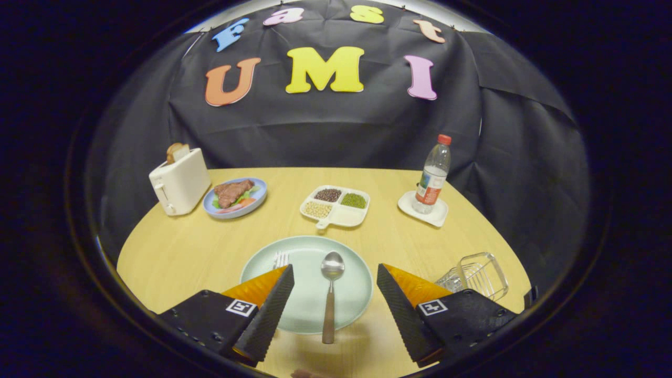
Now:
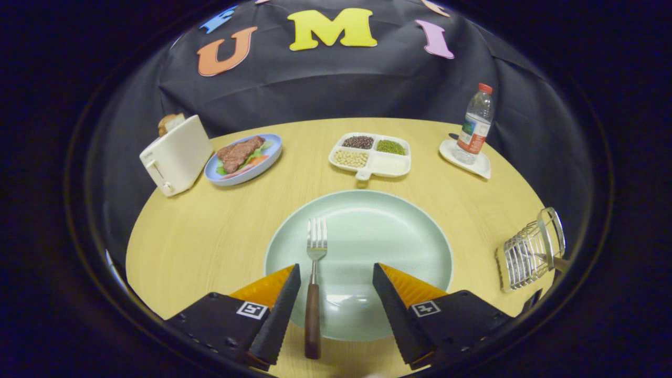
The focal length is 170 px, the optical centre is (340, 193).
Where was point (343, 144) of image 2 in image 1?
[315, 196]
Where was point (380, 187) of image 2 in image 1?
[335, 235]
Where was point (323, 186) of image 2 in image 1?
[291, 230]
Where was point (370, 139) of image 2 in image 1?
[339, 193]
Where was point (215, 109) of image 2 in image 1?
[216, 141]
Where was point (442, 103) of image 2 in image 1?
[420, 149]
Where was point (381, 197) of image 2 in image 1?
[332, 243]
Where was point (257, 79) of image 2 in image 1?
[255, 120]
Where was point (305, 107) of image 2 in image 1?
[293, 152]
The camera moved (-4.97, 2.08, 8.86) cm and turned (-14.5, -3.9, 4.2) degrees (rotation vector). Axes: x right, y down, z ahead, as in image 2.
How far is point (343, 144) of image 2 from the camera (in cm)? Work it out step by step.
In image 1: (315, 196)
Lens distortion: too large to triangulate
Depth: about 38.4 cm
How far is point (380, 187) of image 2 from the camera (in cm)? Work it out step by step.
In image 1: (335, 235)
Lens distortion: too large to triangulate
Depth: about 27.5 cm
